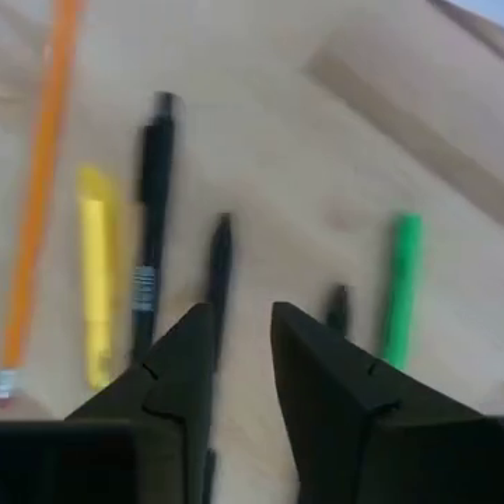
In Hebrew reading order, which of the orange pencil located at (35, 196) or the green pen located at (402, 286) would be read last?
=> The orange pencil.
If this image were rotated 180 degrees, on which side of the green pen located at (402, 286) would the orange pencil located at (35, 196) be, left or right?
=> Right.
